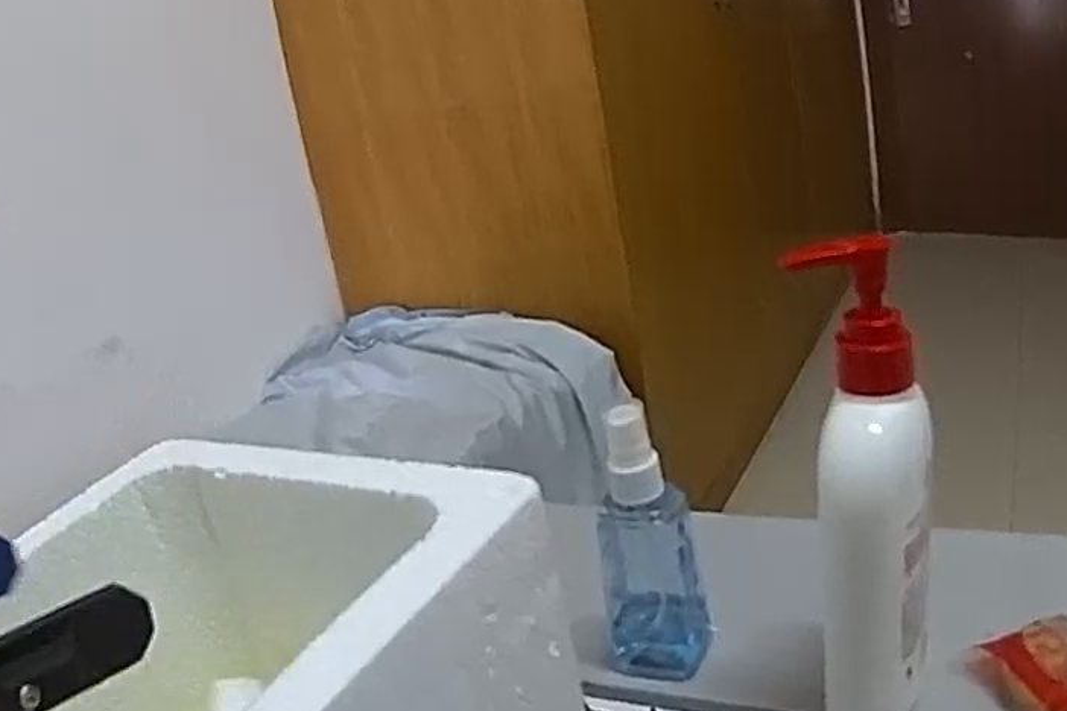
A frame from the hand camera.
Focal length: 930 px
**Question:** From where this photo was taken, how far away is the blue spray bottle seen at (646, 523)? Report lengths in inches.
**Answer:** 15.4 in or so.

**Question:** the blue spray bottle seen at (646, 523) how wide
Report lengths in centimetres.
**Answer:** Roughly 3.9 cm.

